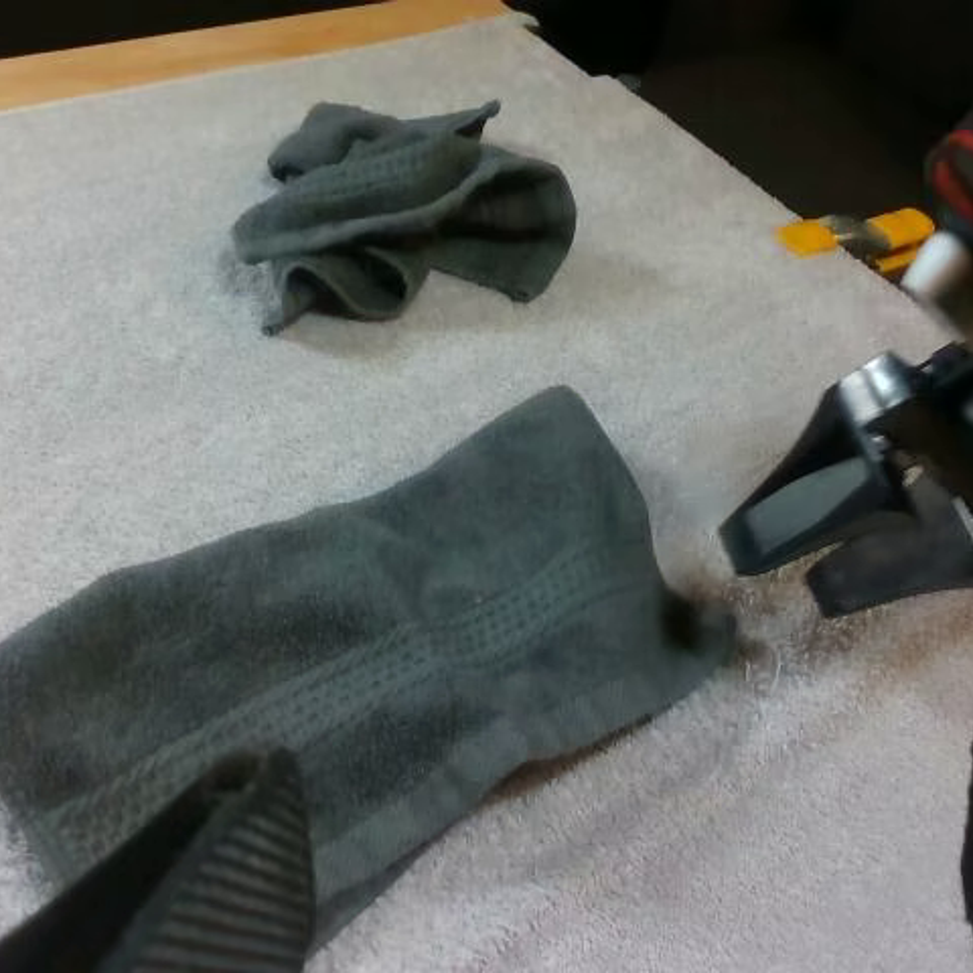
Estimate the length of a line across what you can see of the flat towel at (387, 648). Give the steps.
Actual size: about 27.1 cm
Edges: (43, 864), (640, 491)
Size in the image = sqrt((640 - 43)^2 + (864 - 491)^2) = 704 px
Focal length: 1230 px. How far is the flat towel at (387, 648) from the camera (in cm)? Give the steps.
Depth = focal length * actual size / size in the image = 1230 * 27.1 / 704 = 47.3 cm
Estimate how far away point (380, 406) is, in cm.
55.4
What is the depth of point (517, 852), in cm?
42.2
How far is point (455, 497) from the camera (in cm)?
51.5
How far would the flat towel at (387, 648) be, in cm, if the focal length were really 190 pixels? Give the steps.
Depth = focal length * actual size / size in the image = 190 * 27.1 / 704 = 7.3 cm
